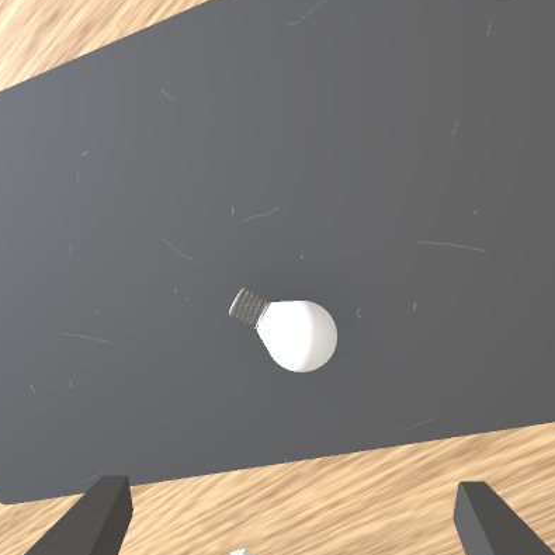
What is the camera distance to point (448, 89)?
0.738 feet

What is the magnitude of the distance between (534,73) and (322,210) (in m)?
0.112

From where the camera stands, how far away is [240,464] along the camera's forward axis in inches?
11.76

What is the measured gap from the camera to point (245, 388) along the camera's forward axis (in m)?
0.285

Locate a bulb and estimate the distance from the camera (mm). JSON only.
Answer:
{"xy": [290, 329], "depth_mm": 233}

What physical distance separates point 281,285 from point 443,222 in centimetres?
9.0

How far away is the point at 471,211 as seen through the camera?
0.235 meters

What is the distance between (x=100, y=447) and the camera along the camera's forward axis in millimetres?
318

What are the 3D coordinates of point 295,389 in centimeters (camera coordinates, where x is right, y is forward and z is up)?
(1.1, 27.8, -6.6)

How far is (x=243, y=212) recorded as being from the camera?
0.850ft

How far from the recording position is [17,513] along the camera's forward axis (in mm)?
350

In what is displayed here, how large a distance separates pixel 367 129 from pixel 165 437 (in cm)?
22.0

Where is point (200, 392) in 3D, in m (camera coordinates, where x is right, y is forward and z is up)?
(-0.047, 0.292, -0.071)

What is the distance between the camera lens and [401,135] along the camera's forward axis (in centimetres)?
23.4
